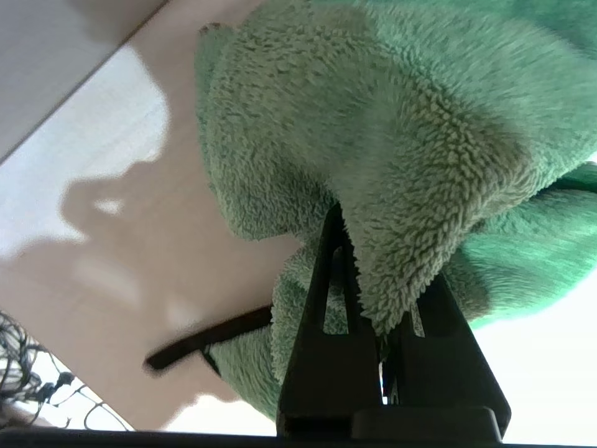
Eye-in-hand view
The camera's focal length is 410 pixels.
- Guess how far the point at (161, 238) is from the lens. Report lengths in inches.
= 6.5
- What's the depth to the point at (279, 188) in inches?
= 5.1
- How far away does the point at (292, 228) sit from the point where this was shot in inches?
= 5.4
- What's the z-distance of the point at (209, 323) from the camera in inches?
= 6.8
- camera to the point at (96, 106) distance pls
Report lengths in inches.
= 6.1
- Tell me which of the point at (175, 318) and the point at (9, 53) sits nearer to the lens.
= point at (9, 53)
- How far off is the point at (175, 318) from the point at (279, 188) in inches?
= 3.2
